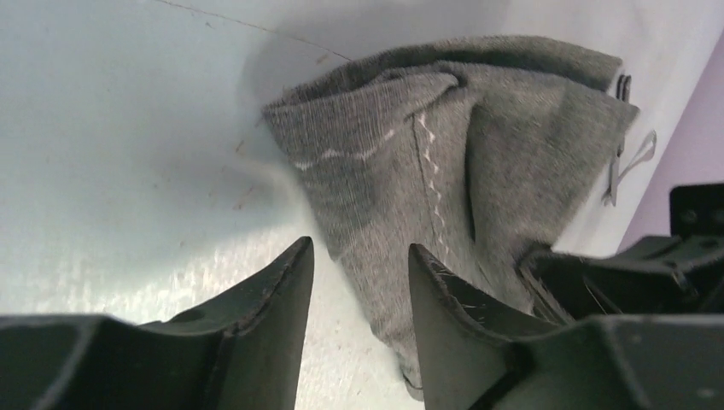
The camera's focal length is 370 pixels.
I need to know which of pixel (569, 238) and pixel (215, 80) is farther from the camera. Pixel (569, 238) is the more distant one.
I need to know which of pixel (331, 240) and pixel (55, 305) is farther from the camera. Pixel (331, 240) is the more distant one.
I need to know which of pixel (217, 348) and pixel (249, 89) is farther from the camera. Pixel (249, 89) is the more distant one.
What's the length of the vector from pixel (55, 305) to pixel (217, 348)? Approximately 9.5 centimetres.
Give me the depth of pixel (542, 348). 4.4 centimetres from the camera.
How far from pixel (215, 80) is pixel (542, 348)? That's roughly 11.8 centimetres.
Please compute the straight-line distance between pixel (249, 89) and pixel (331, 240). That's roughly 7.6 centimetres.
